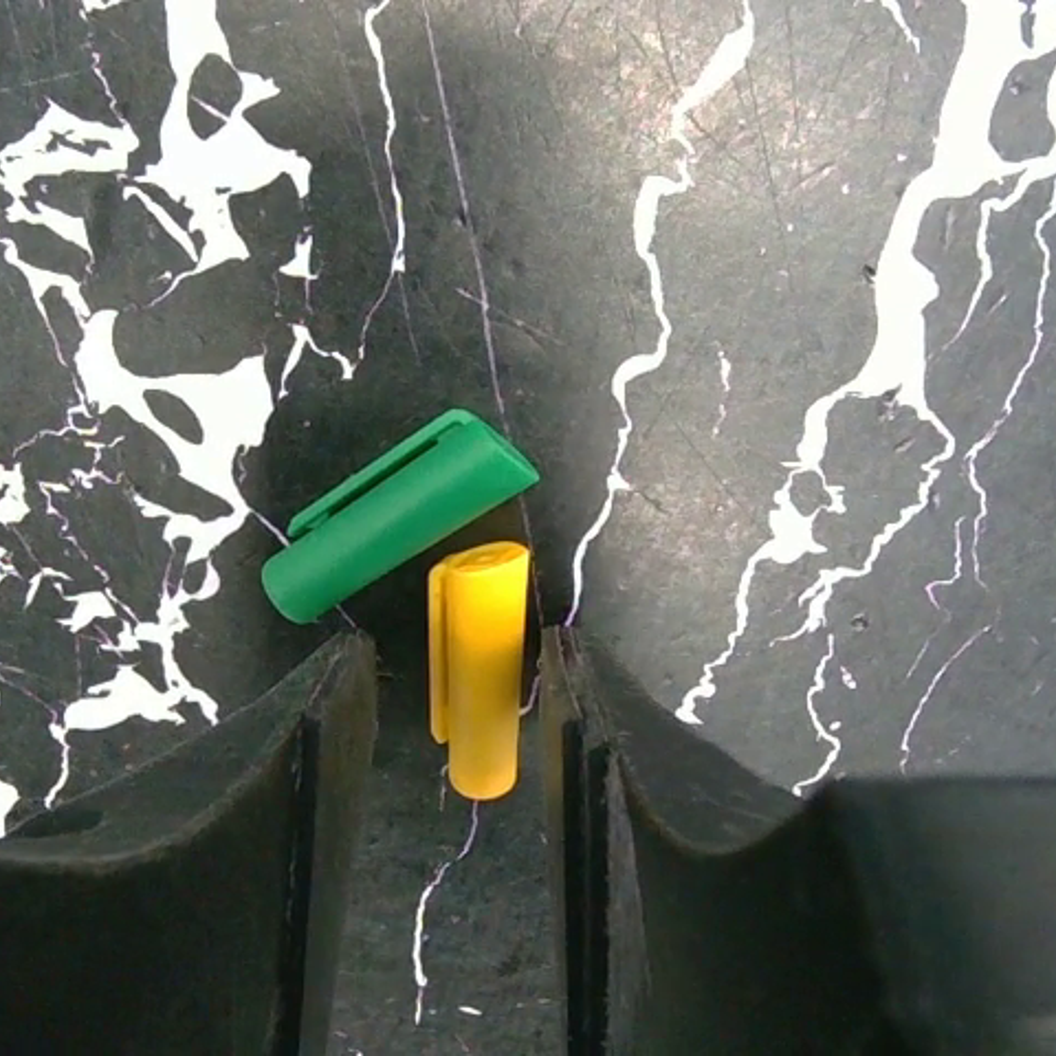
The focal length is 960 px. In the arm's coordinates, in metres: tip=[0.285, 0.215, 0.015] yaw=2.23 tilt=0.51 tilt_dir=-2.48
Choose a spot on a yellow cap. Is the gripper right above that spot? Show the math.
Yellow cap: pixel (478, 577)
Going straight down, the gripper lands at: (456, 647)
Error right in the image ≈ 0.004 m
Error up in the image ≈ 0.015 m
Image right, in the arm's axes = (cos(yaw), sin(yaw)) = (cos(2.23), sin(2.23)) = (-0.612, 0.790)
Image up, in the arm's axes = (-sin(yaw), cos(yaw)) = (-0.790, -0.612)
Move = error right * image right + error up * image up = 0.004 * (-0.612, 0.790) + 0.015 * (-0.790, -0.612) = (-0.014, -0.006) m
Target = tip + move = (0.285, 0.215) + (-0.014, -0.006) = (0.271, 0.209) m
Distance to move = sqrt((-0.014)^2 + (-0.006)^2) = 0.015 m
Lined up (within 0.02 m)? 0.015 < 0.02, so yes
